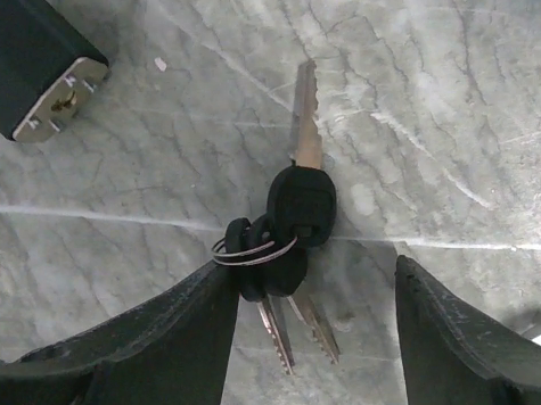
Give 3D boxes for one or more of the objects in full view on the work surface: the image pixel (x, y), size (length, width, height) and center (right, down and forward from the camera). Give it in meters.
black key: [302, 201]; [0.022, 0.019, 0.017]; [0.010, 0.001, 0.146] m

